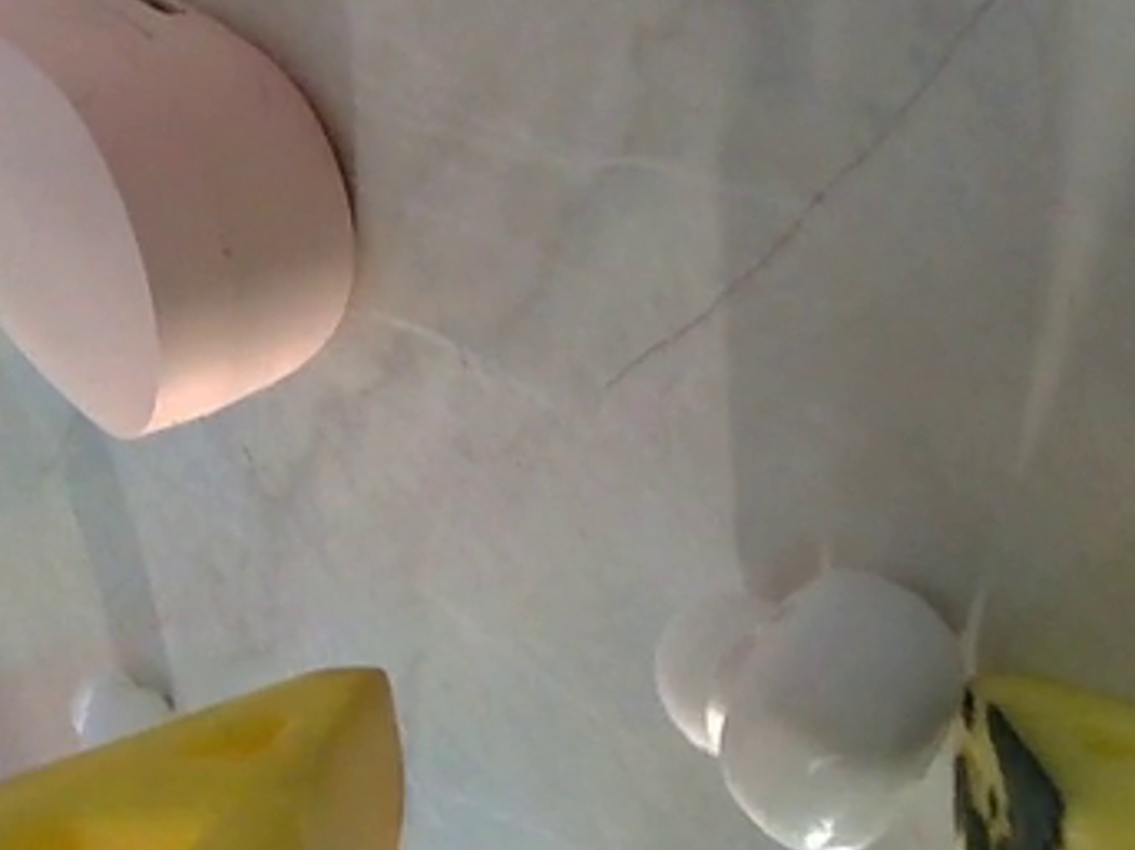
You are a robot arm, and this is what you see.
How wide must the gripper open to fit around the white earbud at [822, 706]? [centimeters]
In reality, the white earbud at [822, 706] is 1.9 centimeters wide.
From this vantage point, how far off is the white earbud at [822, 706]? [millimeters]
The white earbud at [822, 706] has a depth from the camera of 87 millimeters.
